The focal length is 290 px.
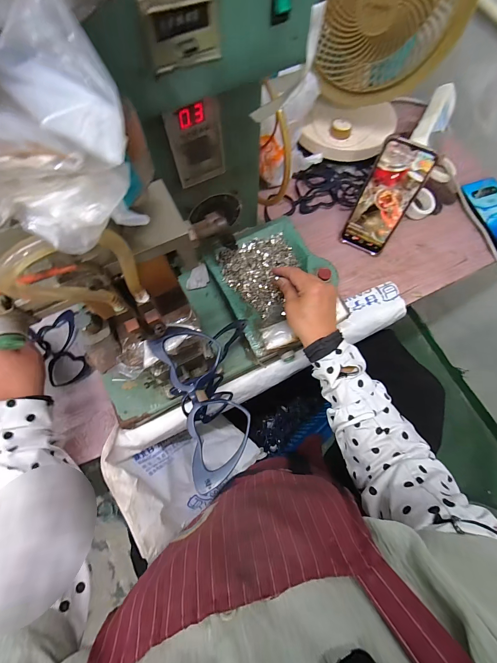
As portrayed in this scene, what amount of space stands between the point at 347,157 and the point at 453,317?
865mm

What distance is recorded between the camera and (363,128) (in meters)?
0.540

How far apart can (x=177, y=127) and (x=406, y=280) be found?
0.430 metres

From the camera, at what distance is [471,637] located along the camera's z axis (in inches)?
6.02

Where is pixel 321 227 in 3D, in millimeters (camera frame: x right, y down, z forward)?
(137, -194, 543)

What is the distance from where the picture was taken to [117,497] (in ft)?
1.217

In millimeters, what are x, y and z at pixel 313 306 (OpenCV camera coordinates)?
(80, -30, 358)

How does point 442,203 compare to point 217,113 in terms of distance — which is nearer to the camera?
point 217,113

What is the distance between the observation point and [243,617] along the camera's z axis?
207 millimetres

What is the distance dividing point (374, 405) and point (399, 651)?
0.213 metres

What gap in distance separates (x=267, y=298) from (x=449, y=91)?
0.580 metres

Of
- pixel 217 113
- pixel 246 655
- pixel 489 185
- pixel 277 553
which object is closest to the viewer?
pixel 246 655

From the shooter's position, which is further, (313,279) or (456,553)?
(313,279)

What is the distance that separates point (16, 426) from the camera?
335 mm

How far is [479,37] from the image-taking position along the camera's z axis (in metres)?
0.626

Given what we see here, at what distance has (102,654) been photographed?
21.2cm

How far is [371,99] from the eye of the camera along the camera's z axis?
19.06 inches

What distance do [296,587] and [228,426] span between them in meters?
0.498

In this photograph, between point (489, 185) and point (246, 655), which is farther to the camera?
point (489, 185)

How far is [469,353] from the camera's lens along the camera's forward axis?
3.632ft

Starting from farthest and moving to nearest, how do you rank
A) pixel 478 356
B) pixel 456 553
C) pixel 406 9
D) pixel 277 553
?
pixel 478 356 → pixel 406 9 → pixel 277 553 → pixel 456 553

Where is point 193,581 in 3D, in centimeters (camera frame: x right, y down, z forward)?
(-4.5, 20.2, 23.4)

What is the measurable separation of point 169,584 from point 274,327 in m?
0.297
